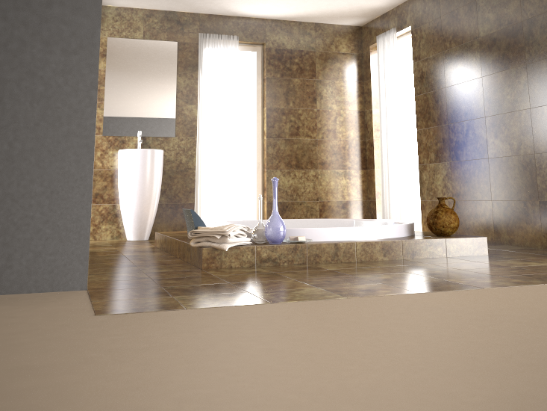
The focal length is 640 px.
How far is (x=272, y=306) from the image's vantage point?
2653mm

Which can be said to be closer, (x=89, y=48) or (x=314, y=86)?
(x=89, y=48)

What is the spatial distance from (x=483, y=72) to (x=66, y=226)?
3.91m

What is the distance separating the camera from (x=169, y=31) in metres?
7.09

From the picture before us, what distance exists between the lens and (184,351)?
1933mm

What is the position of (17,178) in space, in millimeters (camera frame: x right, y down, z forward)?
(-1194, -128, 3093)

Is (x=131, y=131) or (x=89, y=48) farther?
(x=131, y=131)

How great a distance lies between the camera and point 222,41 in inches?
285

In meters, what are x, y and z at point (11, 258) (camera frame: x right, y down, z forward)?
(-1.19, 0.22, 3.10)

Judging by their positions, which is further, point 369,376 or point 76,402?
point 369,376

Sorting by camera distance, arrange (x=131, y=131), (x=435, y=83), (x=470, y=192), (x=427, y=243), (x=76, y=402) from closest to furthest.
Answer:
(x=76, y=402) → (x=427, y=243) → (x=470, y=192) → (x=435, y=83) → (x=131, y=131)

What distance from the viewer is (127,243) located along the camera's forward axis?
6396 millimetres

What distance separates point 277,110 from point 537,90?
328 cm

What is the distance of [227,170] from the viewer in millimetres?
7300

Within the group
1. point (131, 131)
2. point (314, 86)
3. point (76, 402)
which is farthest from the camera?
point (314, 86)

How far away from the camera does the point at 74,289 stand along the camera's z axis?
3187 mm

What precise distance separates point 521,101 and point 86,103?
3.53 meters

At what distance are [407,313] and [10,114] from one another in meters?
2.00

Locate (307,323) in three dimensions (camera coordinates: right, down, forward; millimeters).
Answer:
(116, 381, 2296)

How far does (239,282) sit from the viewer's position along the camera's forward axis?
132 inches

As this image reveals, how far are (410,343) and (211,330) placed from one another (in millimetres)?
634

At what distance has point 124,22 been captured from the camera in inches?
273

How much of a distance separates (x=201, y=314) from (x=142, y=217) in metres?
4.30
